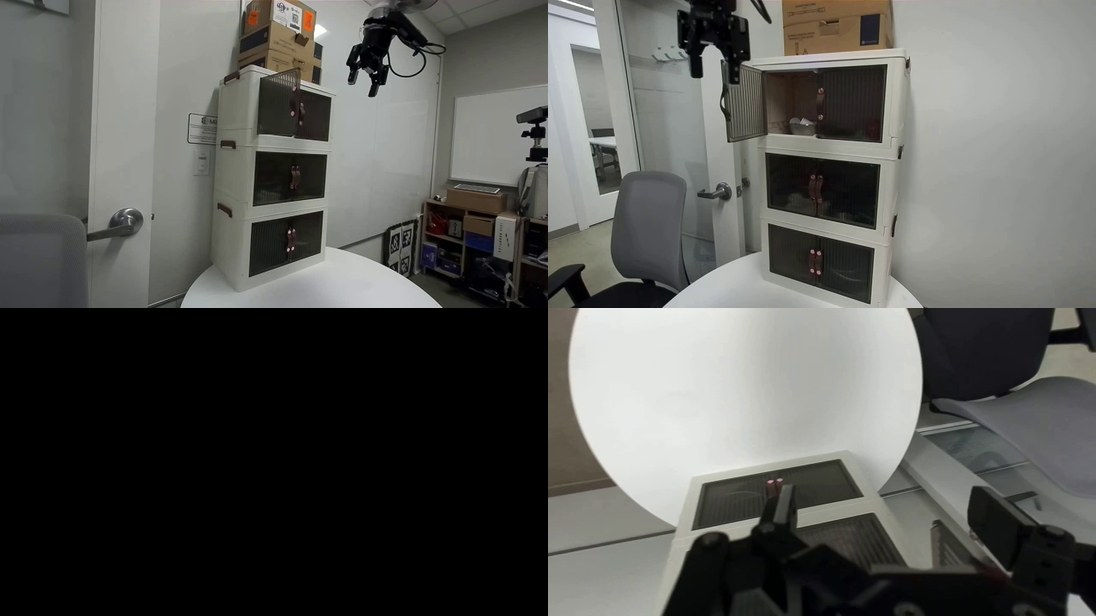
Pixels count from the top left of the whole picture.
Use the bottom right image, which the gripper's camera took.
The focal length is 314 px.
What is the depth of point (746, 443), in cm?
84.7
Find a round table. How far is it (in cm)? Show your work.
Location: (744, 385)
Opposite edges: (578, 417), (917, 417)
Span in the image = 917 - 578 = 339 px
Real span ≈ 86.4 cm
Distance = focal length × real span / span in the image = 314 × 86.4 / 339 = 80.0 cm
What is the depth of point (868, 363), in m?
0.81
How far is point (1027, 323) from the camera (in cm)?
107.9
